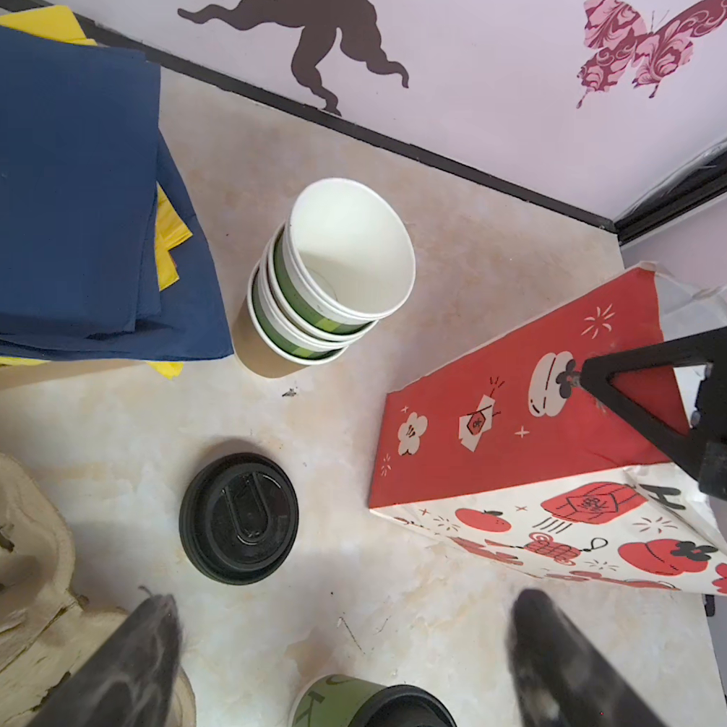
- Would the centre of the photo get closer to the black lid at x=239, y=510 if the black lid were nudged slightly leftward?
- No
- In a left-to-right mirrored copy of this picture, which half holds the black lid: right or left?
- Right
